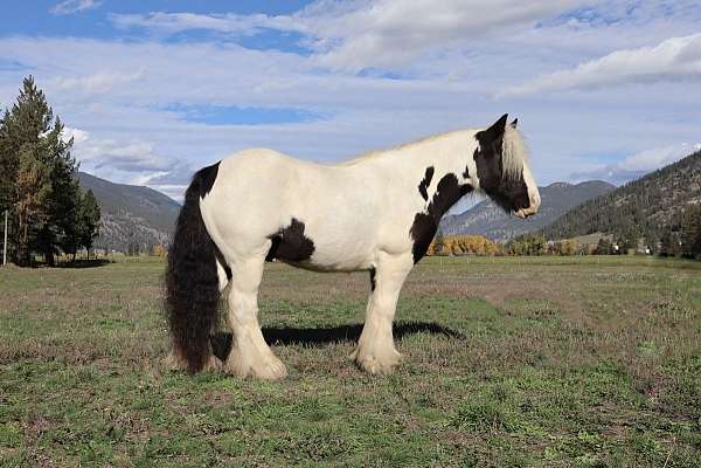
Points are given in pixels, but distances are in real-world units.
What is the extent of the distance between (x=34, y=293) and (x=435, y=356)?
714 inches

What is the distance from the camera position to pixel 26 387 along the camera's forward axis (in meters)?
8.05

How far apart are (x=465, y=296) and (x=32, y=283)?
20024mm

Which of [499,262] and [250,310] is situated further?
[499,262]

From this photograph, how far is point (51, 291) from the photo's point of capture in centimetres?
2345

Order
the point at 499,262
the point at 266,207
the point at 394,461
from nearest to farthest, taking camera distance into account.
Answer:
1. the point at 394,461
2. the point at 266,207
3. the point at 499,262

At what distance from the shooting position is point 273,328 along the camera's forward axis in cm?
1371

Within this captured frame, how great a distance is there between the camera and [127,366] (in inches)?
368

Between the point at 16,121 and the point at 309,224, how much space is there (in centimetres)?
5632

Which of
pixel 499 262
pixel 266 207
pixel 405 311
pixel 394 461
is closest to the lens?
pixel 394 461

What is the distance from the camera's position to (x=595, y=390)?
314 inches

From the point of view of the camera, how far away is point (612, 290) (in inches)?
968

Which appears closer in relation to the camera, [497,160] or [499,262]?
[497,160]

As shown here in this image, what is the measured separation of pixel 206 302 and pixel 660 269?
48735 millimetres

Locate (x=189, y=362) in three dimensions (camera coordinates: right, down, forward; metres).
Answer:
(-2.23, 1.78, 8.79)

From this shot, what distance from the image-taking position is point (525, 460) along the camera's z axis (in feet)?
18.1

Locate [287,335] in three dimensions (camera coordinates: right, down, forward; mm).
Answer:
(-1233, 1993, 12469)

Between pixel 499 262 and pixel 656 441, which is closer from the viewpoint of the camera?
pixel 656 441

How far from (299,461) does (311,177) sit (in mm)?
4318

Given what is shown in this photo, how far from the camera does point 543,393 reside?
25.6 feet

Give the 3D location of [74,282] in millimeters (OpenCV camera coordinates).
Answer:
(-13311, 2336, 30453)

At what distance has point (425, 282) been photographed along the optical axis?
1190 inches

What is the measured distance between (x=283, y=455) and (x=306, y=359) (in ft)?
12.9
